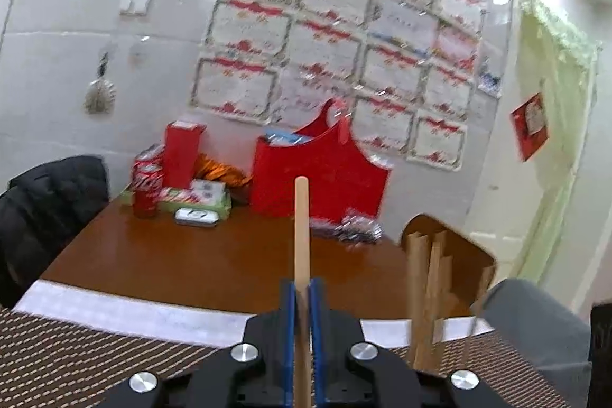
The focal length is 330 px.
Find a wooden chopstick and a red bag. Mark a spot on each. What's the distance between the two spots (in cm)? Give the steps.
Wooden chopstick: at (302, 244), depth ≈ 13.9 cm
Red bag: at (323, 181), depth ≈ 94.0 cm
Offset across the image ≈ 11.4 cm
Depth offset = 94.0 − 13.9 = 80.1 cm
Distance = √(offset across the image² + depth offset²) = √(11.4² + 80.1²) = 80.9 cm
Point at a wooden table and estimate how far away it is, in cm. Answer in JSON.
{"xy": [222, 260], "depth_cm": 61.4}
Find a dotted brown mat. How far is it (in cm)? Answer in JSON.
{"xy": [48, 387], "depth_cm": 22.3}
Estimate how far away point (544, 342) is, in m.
0.503
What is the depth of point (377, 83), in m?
1.088
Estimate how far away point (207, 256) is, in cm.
61.6
